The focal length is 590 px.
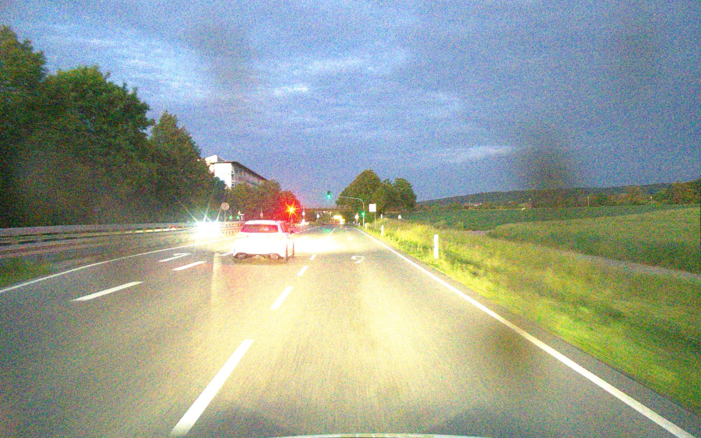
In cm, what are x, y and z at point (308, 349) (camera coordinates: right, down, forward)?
(-57, 153, 709)

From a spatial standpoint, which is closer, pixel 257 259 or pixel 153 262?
pixel 257 259

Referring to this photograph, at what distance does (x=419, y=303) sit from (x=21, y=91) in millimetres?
34316

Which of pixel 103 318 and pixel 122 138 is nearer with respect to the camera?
pixel 103 318

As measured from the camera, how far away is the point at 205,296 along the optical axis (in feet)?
37.8

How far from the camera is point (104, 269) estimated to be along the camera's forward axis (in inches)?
676

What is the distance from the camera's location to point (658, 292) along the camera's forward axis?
1253 cm

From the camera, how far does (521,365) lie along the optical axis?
6301 millimetres

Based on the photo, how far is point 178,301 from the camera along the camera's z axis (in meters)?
10.8

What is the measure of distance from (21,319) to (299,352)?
4836mm

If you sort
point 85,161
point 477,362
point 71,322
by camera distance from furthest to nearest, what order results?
point 85,161 > point 71,322 > point 477,362

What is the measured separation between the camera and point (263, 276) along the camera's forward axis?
1569cm

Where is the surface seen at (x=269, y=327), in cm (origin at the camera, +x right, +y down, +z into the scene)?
(-122, 151, 830)

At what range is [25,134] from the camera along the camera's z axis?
35741 mm

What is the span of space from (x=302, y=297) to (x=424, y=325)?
11.6 ft

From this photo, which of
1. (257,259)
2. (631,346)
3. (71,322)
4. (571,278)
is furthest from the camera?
(257,259)

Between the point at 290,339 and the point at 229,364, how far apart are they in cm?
139

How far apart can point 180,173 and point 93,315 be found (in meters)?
63.3

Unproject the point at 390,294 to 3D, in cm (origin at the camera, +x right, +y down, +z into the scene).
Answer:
(69, 155, 1203)

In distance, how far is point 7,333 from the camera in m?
7.80

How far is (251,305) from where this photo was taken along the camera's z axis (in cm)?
1042

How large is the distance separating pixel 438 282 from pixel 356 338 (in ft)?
23.6

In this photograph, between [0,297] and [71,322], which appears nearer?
[71,322]
